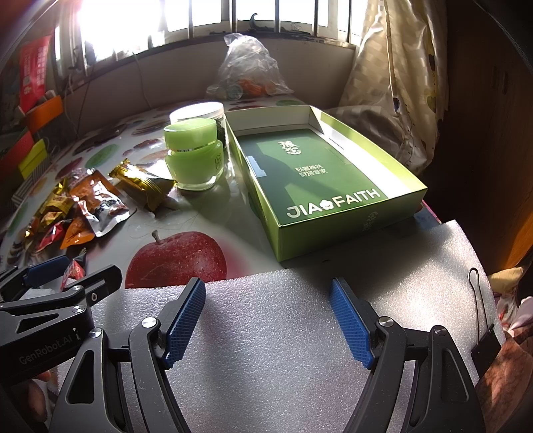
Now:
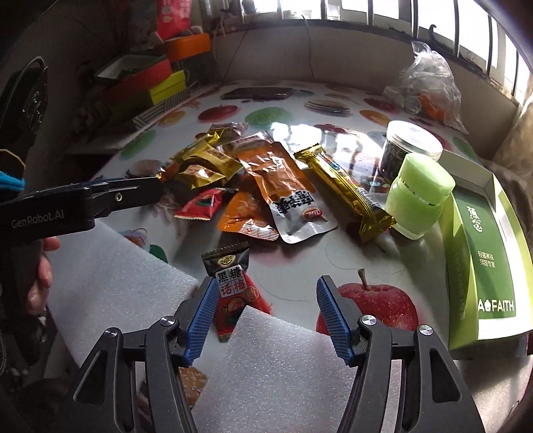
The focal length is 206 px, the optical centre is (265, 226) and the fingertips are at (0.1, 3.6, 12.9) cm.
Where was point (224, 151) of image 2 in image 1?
[66, 195]
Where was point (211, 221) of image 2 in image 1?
[60, 248]
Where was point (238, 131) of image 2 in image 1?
[77, 176]
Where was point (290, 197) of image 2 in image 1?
[101, 204]
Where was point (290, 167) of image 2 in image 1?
[104, 184]
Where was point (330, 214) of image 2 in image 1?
[132, 204]
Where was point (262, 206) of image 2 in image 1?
[84, 220]
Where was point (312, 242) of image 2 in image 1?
[118, 229]
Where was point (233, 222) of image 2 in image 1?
[69, 240]
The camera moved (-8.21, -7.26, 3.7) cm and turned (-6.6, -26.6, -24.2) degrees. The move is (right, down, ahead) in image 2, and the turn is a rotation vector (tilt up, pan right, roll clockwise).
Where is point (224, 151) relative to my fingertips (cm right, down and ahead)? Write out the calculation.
In image 1: (66, 195)
Lens distortion: too large to triangulate
Estimated depth ≈ 24.8 cm
Right of the camera ≈ -5.3 cm
Down from the camera ≈ -9.7 cm
From the fingertips = (right, down, depth) − fingertips = (-5.3, -9.7, 24.8) − (0.1, 3.6, 12.9) = (-5.4, -13.3, 11.9) cm
If I closed now, would that point be between the fingertips? no
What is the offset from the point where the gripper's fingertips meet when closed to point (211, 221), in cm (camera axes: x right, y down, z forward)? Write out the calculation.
In image 1: (60, 248)
Lens distortion: too large to triangulate
Estimated depth ≈ 19.2 cm
Right of the camera ≈ -5.2 cm
Down from the camera ≈ -0.5 cm
From the fingertips = (right, down, depth) − fingertips = (-5.2, -0.5, 19.2) − (0.1, 3.6, 12.9) = (-5.3, -4.1, 6.3) cm
If I closed now, would that point be between the fingertips? no
